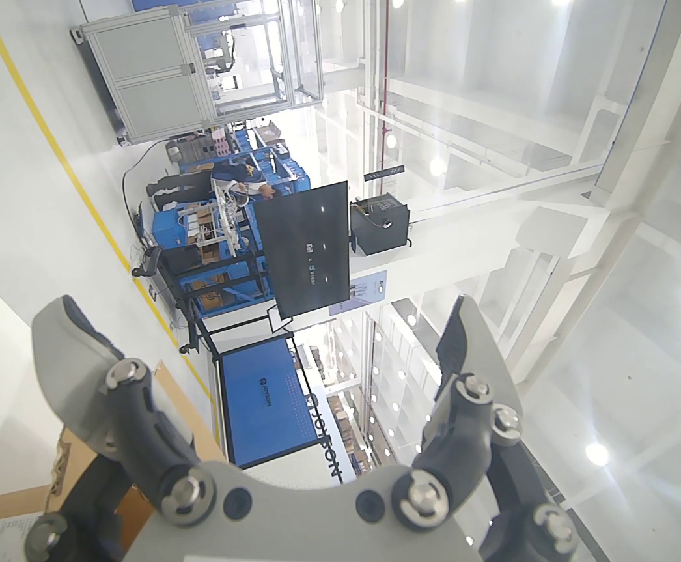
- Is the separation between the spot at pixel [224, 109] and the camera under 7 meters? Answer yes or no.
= yes
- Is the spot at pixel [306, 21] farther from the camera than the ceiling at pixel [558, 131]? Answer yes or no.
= no
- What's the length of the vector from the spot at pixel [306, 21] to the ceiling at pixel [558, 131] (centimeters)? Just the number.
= 487.1
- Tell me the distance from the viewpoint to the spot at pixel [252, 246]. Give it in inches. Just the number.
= 123.5
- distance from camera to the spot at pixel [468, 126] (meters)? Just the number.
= 7.433
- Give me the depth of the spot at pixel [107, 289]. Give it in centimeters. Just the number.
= 173.3
